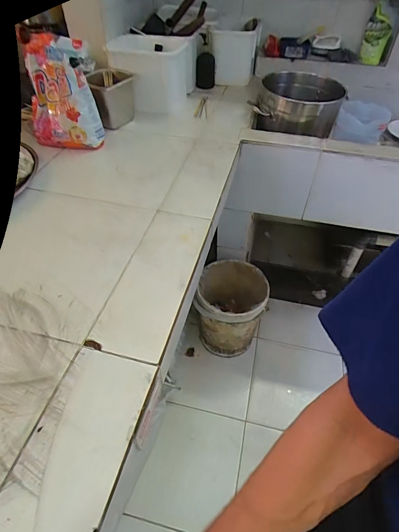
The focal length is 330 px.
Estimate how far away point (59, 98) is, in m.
0.92
